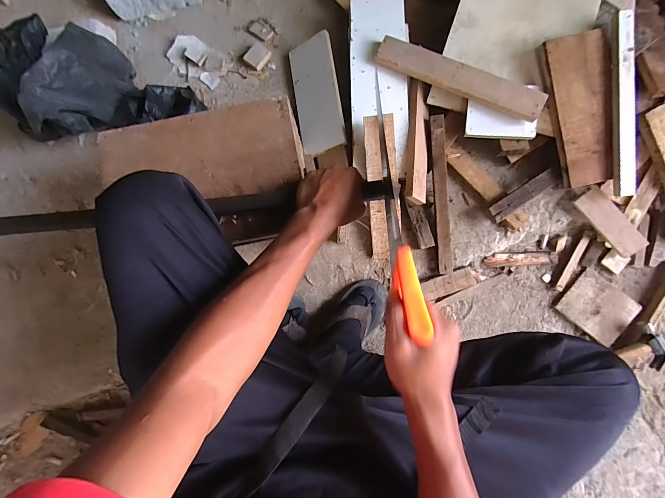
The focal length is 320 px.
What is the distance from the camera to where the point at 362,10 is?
0.69 m

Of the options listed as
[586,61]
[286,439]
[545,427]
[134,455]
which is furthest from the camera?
[586,61]

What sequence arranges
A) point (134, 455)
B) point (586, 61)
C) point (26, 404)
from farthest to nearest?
point (26, 404)
point (586, 61)
point (134, 455)

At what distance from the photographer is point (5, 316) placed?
70.7 centimetres

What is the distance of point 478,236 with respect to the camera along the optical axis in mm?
685

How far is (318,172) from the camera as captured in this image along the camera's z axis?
1.452 ft

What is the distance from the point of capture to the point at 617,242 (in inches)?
26.30

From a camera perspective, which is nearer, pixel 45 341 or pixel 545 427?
pixel 545 427

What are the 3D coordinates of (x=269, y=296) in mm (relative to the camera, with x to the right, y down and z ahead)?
(-65, 49, 328)

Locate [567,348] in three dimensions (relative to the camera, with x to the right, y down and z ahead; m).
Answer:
(0.331, 0.140, 0.446)

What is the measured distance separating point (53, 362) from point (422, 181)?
2.881 ft

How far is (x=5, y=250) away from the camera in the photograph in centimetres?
72.6

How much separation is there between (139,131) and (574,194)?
0.85 meters

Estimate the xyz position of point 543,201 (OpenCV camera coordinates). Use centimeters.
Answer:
(46.1, -10.4, 69.1)

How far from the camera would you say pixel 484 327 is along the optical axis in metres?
0.70

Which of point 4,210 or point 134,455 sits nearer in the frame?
point 134,455

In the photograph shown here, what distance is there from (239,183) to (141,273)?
213mm

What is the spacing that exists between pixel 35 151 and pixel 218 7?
55.6 centimetres

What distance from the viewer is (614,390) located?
41.0 centimetres

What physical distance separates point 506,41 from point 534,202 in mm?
338

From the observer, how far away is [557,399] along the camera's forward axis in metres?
0.42

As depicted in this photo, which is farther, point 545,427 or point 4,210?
point 4,210

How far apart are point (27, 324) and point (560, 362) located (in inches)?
40.48
